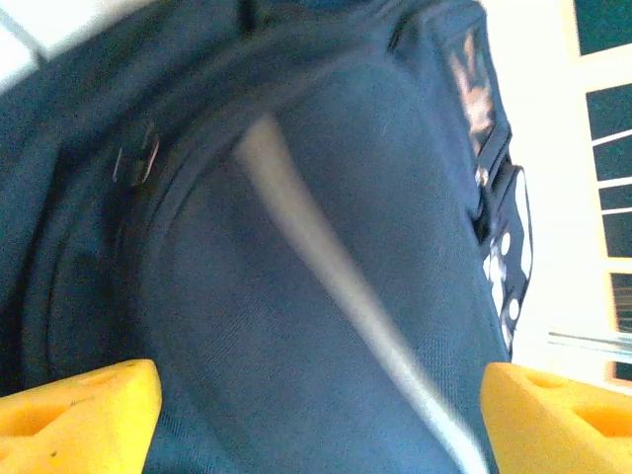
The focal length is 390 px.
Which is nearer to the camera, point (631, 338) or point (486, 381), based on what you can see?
point (486, 381)

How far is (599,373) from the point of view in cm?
75.4

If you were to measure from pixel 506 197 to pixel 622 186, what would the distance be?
0.965ft

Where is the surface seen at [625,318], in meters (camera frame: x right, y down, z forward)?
(0.563, 0.143, 0.698)

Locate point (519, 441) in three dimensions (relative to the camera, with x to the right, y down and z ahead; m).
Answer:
(0.042, 0.041, 0.078)

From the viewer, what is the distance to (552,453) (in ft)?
0.22

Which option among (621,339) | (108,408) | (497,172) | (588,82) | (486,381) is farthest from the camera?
(621,339)

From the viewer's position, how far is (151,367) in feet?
0.30

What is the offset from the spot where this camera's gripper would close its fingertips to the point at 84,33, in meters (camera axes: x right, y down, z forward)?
(-0.093, -0.116, 0.060)

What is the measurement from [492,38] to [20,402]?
0.46 meters

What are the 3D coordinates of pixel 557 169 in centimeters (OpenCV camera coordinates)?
(31.1, -8.9, 49.4)

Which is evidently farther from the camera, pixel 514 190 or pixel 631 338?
pixel 631 338

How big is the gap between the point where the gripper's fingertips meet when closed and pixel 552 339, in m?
0.90

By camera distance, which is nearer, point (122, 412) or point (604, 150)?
point (122, 412)

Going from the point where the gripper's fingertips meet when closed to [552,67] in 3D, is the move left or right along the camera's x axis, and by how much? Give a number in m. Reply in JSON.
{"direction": "right", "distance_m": 0.244}

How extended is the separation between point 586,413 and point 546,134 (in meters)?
0.48

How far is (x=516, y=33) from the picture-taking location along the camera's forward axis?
15.06 inches

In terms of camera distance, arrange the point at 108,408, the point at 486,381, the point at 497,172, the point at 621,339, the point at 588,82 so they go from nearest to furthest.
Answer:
the point at 108,408, the point at 486,381, the point at 497,172, the point at 588,82, the point at 621,339

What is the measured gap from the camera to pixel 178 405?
0.355 feet

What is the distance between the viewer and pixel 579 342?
2.586 ft

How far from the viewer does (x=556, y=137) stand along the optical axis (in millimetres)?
459

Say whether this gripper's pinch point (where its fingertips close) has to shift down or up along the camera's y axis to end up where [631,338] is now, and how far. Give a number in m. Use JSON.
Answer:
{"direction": "down", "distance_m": 0.154}

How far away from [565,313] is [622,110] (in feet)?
1.56

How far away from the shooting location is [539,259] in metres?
0.65

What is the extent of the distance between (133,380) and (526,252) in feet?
1.15

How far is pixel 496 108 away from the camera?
318 mm
